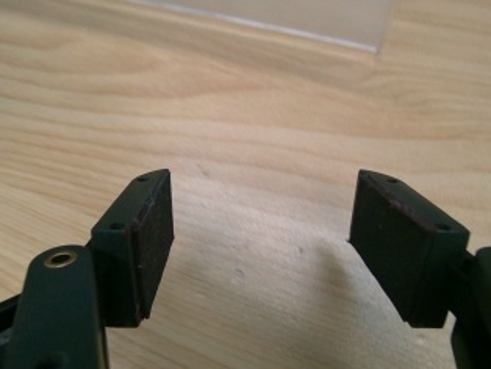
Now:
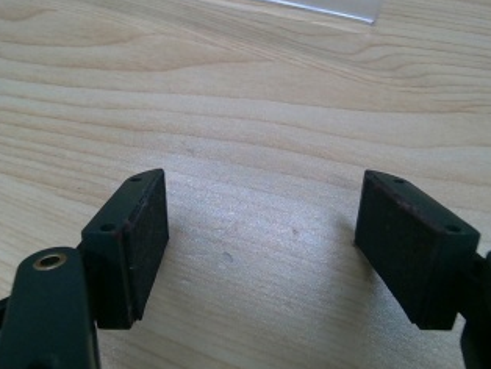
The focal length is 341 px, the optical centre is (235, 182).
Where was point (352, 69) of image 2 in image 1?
[357, 96]
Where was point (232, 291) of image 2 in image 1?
[243, 305]
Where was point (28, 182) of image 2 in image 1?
[59, 201]
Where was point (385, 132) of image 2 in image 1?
[386, 157]
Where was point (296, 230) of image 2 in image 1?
[302, 249]
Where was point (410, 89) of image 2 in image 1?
[411, 116]
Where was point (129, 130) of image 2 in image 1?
[149, 154]
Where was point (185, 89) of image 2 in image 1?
[201, 115]
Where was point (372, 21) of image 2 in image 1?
[377, 49]
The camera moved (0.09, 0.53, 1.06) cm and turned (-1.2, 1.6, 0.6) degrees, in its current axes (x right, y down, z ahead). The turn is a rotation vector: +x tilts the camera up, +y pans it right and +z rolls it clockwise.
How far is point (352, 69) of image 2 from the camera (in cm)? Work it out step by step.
Match in image 1: (357, 96)
Lens distortion: small
Without the rotation = (357, 96) rotated by (1.2, -1.6, -0.6) degrees = (346, 88)
Shift in y = 88 − 69 = 19 px
Pixels from centre = 88 − 182 = -94 px
Depth = (focal length × move down − pixels from centre × move ahead) / shift = (341 × 0.53 − (-94) × 1.06) / 19 = (180.73 − (-99.64)) / 19 = 280.37 / 19 = 14.8 cm
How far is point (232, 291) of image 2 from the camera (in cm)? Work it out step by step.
Match in image 1: (243, 305)
Lens distortion: small
Without the rotation = (243, 305) rotated by (1.2, -1.6, -0.6) degrees = (235, 297)
Shift in y = 297 − 291 = 6 px, too small to triangulate
Depth by eye ≈ 9.8 cm
